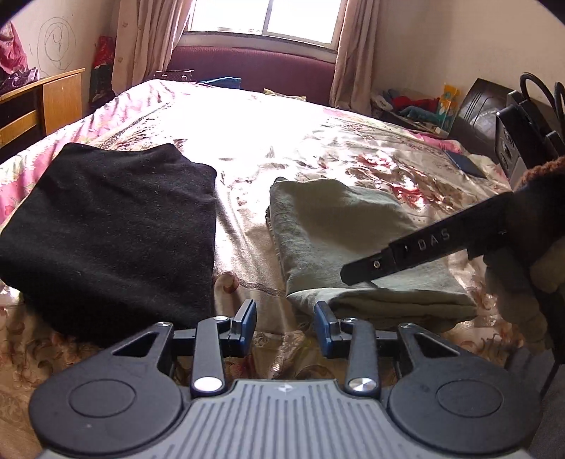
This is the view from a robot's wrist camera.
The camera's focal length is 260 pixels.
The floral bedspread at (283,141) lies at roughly 58.7 centimetres from the camera.
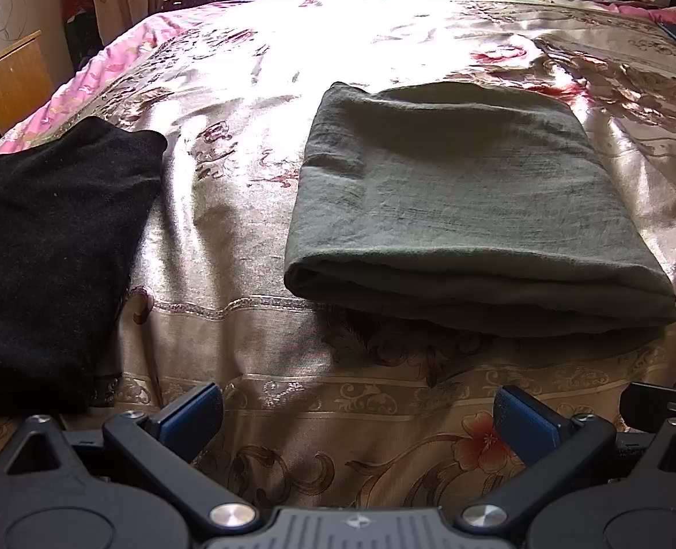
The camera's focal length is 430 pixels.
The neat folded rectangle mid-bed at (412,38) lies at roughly 57.8 centimetres from the camera.
